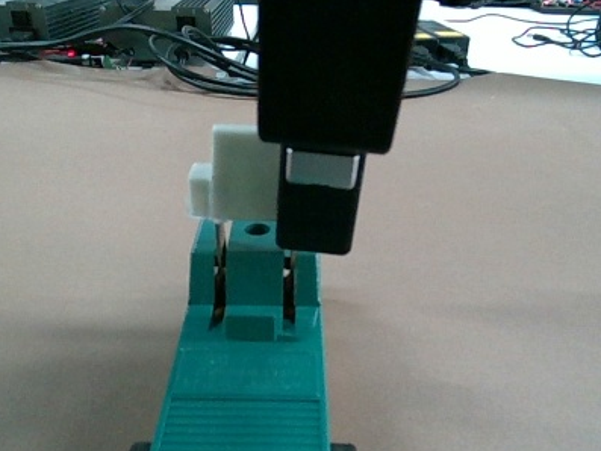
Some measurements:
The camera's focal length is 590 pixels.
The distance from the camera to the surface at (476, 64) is 68.9 cm.
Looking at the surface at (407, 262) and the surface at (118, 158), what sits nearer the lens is the surface at (407, 262).
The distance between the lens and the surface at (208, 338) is 16.9 cm.
